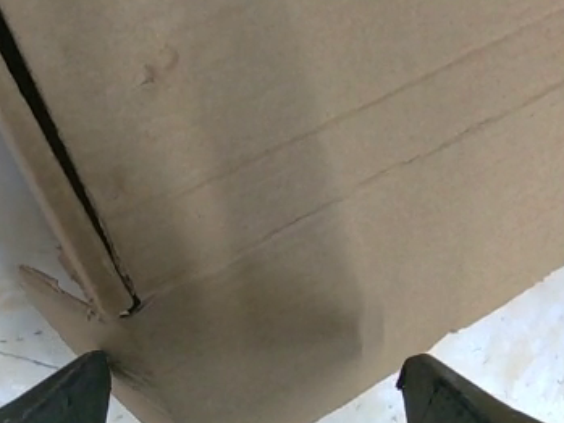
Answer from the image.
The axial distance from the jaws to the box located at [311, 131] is 2.4 cm.
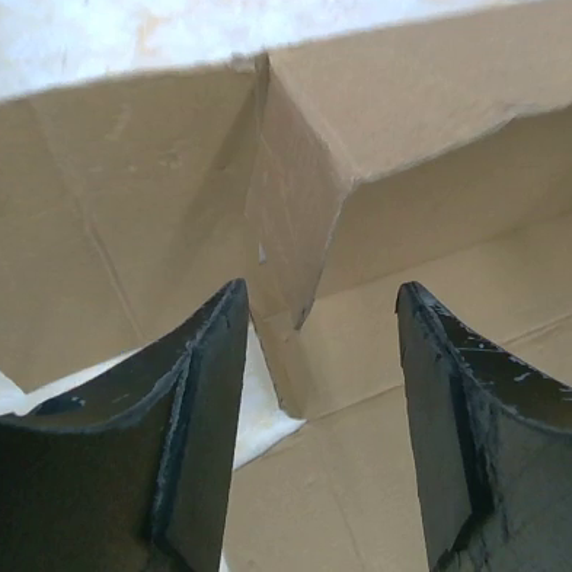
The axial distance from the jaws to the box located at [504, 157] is 12.2 cm.
